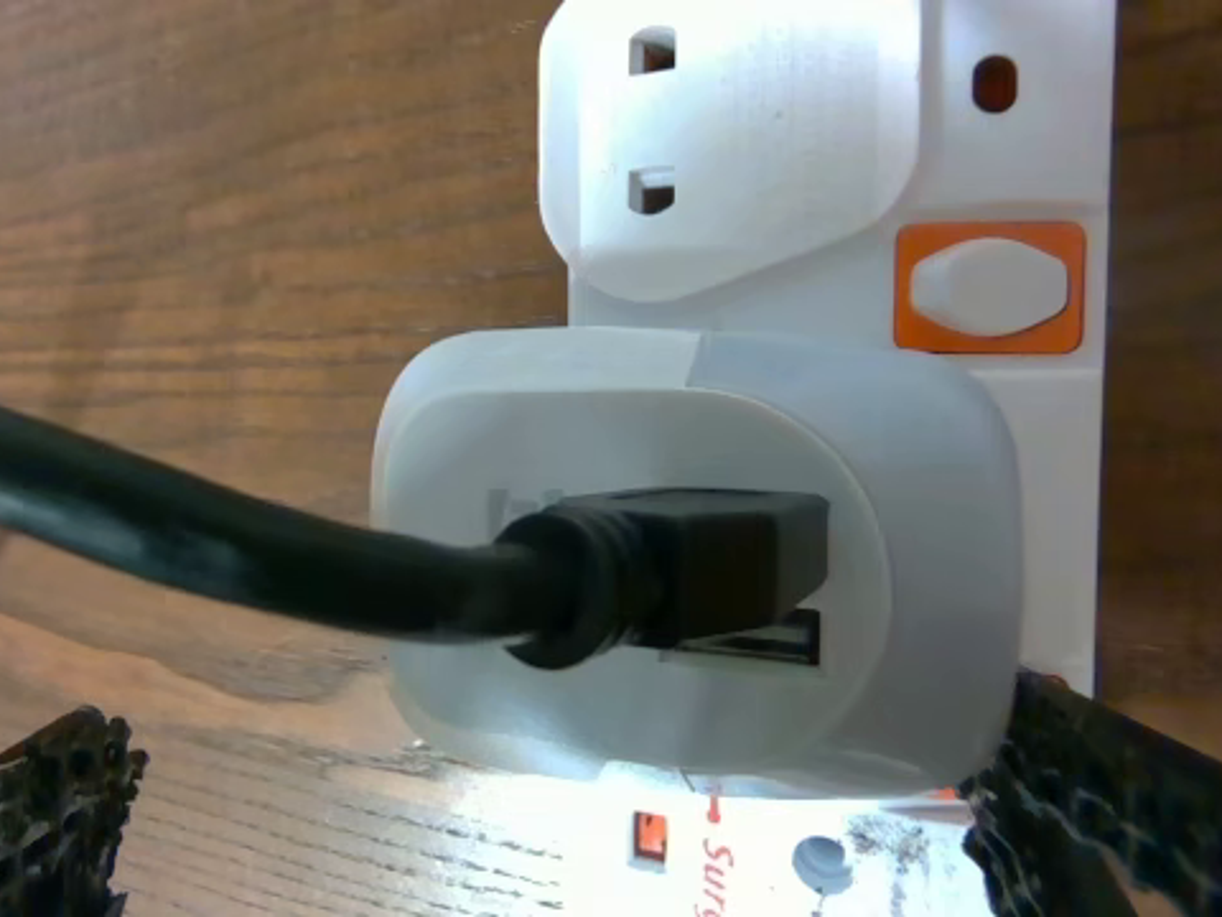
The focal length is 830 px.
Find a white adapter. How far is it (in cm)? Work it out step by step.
Position in the image: (826, 164)
Opposite edges: (401, 380), (1099, 403)
Size in pixels = sqrt((1099 - 401)**2 + (403 - 380)**2) = 698 px
Actual size ~ 8.3 cm
Distance from the camera = focal length * actual size / size in pixels = 830 * 8.3 / 698 = 9.9 cm
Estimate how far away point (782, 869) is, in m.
0.11
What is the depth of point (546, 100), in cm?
11.4
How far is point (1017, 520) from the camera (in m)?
0.07
